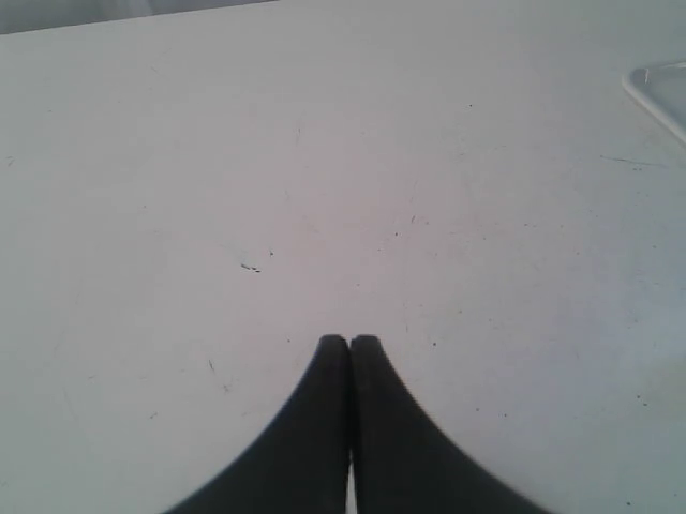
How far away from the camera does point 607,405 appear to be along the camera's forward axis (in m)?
0.231

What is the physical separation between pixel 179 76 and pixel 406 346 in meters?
0.396

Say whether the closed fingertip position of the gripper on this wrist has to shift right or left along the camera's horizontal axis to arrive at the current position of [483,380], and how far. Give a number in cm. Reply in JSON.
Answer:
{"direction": "right", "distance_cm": 6.4}

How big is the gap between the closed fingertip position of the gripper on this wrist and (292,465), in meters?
0.051

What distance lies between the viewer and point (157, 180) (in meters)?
0.395

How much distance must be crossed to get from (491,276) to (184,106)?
325 millimetres

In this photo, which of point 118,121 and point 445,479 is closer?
point 445,479

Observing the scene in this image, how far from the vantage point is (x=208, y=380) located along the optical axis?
261 mm

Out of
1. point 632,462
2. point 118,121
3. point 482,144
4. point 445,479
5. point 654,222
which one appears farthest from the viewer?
point 118,121

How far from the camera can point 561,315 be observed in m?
0.267

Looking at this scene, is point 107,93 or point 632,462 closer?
point 632,462

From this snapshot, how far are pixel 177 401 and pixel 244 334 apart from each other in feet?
0.149

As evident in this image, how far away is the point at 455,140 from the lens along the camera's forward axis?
400 mm

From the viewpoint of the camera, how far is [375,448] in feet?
0.243

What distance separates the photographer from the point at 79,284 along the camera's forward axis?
1.049 feet

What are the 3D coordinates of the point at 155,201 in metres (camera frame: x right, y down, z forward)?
(-0.131, -0.022, 0.374)

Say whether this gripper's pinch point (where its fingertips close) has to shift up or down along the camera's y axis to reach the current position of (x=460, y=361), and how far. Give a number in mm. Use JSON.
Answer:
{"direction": "down", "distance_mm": 30}

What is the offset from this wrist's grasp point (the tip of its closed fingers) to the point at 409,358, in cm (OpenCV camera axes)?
(3.2, 2.9, 13.8)

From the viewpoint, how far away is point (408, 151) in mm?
395

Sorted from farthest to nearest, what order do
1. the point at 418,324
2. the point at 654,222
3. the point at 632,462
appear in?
the point at 654,222 → the point at 418,324 → the point at 632,462

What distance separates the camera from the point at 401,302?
284mm

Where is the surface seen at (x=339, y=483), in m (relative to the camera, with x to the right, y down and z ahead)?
(0.000, 0.031, 0.067)

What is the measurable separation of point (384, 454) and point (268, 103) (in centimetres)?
43.2

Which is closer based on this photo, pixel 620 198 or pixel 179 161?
pixel 620 198

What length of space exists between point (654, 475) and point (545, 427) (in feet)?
0.137

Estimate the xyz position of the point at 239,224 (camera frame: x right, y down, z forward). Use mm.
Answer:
(-67, -6, 347)

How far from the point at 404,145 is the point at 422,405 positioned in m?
0.218
